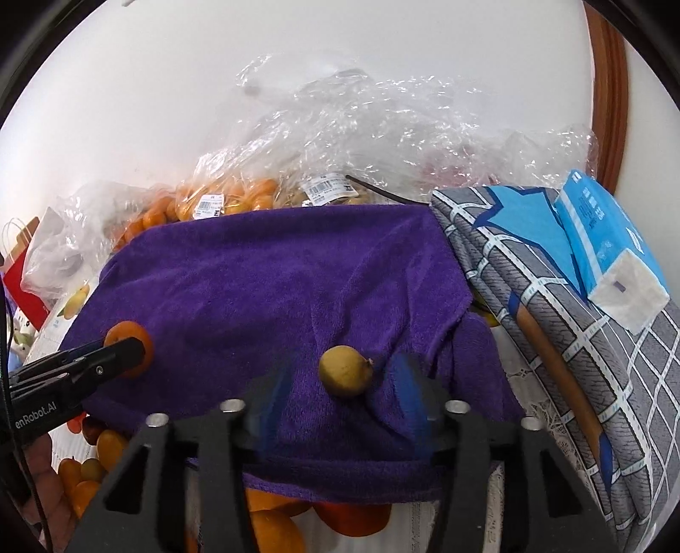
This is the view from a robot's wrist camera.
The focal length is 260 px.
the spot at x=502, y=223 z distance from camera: 174 mm.
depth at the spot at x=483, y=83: 254 mm.
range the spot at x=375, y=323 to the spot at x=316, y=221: 115 mm.
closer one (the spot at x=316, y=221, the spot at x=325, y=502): The spot at x=325, y=502.
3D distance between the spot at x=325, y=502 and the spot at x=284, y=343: 101 mm.
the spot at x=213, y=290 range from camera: 209 mm.
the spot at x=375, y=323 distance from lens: 169 mm.
